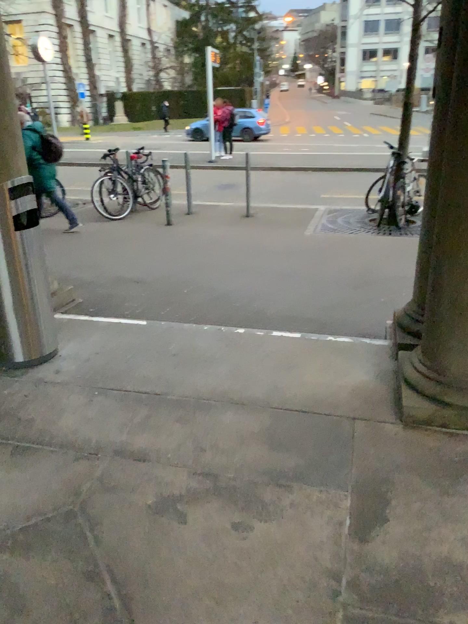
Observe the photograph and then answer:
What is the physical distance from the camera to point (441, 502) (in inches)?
75.0

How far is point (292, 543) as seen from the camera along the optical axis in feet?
5.69

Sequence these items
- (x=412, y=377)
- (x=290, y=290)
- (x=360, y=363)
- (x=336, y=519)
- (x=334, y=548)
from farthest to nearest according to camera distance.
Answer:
(x=290, y=290), (x=360, y=363), (x=412, y=377), (x=336, y=519), (x=334, y=548)

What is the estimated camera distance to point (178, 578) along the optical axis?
162 cm

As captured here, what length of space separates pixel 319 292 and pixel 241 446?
2.58m

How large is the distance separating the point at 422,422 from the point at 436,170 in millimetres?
1254

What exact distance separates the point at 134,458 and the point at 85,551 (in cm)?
50

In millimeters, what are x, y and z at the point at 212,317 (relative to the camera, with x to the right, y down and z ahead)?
(-166, 93, 4098)

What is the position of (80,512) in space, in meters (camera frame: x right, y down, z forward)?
(-0.56, 0.75, 1.89)

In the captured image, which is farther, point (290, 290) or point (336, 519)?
point (290, 290)

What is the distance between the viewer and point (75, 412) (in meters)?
2.53

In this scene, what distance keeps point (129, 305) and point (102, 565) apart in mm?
2849

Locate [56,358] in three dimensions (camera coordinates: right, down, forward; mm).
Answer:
(-1058, 318, 3094)

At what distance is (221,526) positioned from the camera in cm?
181

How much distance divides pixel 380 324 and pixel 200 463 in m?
2.20

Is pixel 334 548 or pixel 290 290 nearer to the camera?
pixel 334 548

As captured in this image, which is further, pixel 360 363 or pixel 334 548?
pixel 360 363

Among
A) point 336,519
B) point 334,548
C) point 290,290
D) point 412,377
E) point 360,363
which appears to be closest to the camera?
point 334,548

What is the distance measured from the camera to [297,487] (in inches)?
78.5

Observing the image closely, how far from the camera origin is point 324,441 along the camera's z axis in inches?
89.4

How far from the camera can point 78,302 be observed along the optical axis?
4.34 m

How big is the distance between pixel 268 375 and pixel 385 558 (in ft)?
4.27

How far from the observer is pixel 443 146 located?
2535 mm
